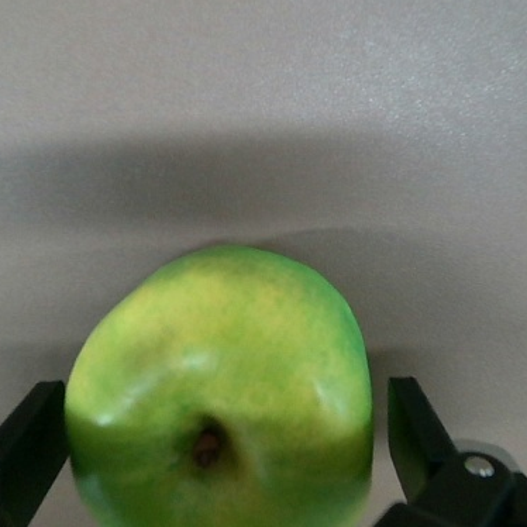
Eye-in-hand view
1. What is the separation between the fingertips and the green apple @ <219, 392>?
About 4.7 centimetres from the green apple @ <219, 392>.
